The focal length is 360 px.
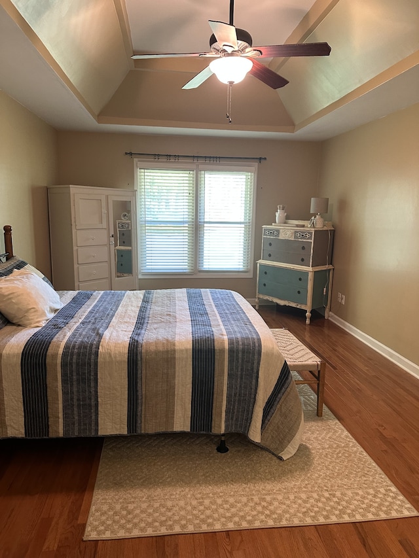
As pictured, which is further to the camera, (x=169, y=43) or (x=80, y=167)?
(x=80, y=167)

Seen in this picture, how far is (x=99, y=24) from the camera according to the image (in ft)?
9.41

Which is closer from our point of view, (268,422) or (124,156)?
(268,422)

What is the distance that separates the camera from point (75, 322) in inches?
94.0

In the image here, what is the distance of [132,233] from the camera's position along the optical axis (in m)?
4.88

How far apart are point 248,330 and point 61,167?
395 cm

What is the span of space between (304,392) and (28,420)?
6.62ft

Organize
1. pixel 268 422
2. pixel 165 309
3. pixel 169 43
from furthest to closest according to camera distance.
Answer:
pixel 169 43, pixel 165 309, pixel 268 422

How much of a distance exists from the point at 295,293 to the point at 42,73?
3.62 metres

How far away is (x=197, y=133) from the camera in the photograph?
16.0 ft

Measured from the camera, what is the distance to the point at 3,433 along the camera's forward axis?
1979mm

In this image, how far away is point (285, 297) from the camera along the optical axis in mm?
4938

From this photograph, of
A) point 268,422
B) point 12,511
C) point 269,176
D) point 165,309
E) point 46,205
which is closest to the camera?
point 12,511

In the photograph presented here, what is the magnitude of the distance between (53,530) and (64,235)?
3.27 metres

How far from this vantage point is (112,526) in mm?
1679

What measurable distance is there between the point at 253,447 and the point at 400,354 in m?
2.07

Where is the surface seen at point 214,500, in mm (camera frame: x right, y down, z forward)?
(25, 1124, 1846)

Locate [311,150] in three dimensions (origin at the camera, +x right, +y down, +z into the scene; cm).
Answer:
(150, -190, 534)

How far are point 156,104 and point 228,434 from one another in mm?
3750

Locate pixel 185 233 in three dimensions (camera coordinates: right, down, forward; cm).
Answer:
(-35, -67, 537)

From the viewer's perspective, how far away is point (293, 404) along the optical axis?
213cm

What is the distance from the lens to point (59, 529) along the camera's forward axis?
1.67 metres

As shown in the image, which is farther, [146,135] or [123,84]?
[146,135]
